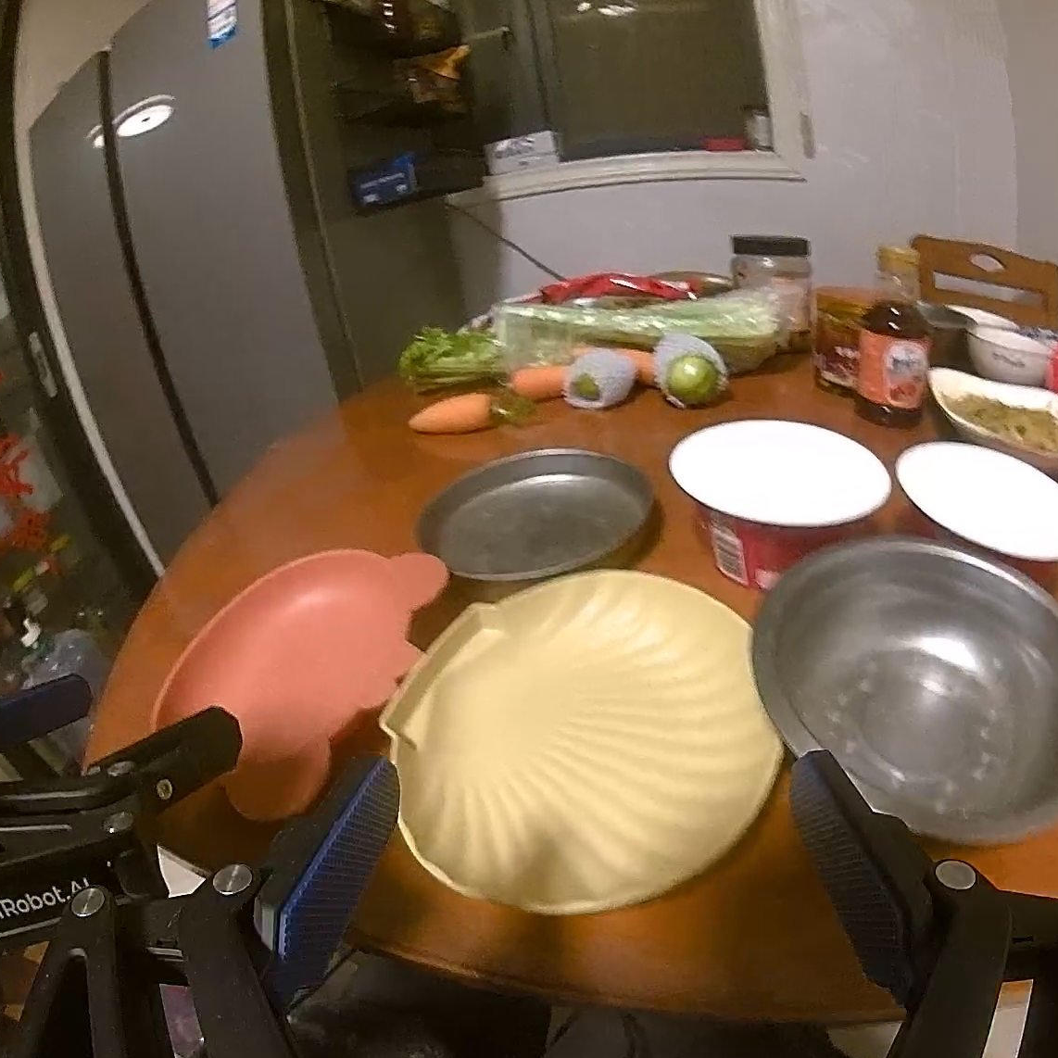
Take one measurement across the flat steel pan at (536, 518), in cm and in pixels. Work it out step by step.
Real size ≈ 14.1 cm
Edge pixels: (421, 548), (652, 488)
Apparent size = √((652 - 421)² + (548 - 488)²) = 239 px
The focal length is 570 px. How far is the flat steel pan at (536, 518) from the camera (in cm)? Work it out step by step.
Distance from the camera = focal length × real size / apparent size = 570 × 14.1 / 239 = 33.6 cm
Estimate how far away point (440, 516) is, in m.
0.35
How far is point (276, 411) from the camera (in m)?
0.96
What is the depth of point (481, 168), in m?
1.07
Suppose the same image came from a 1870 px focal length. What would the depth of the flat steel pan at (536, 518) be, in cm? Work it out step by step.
Distance from the camera = focal length × real size / apparent size = 1870 × 14.1 / 239 = 110.3 cm
